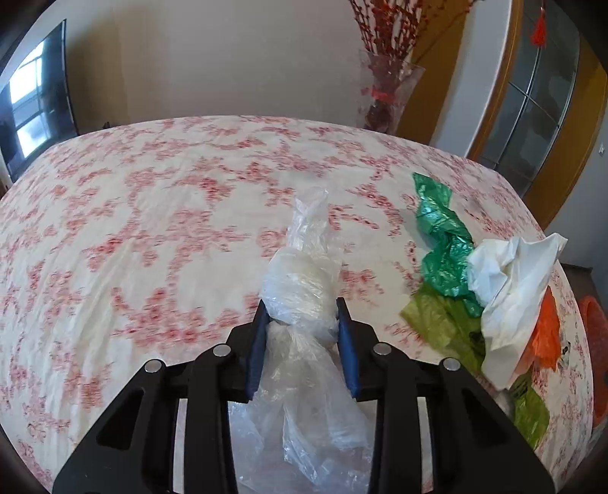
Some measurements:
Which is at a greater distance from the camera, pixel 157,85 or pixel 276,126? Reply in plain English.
Pixel 157,85 is more distant.
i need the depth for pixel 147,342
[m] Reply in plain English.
0.107 meters or so.
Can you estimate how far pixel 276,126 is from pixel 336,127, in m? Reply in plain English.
Best guess: 0.095 meters.
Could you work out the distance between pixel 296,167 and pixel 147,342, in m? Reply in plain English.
Looks like 0.211 meters.
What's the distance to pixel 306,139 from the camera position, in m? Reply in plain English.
I'd estimate 0.291 meters.
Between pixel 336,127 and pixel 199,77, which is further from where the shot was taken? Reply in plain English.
pixel 199,77
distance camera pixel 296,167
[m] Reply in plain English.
0.239 meters or so.
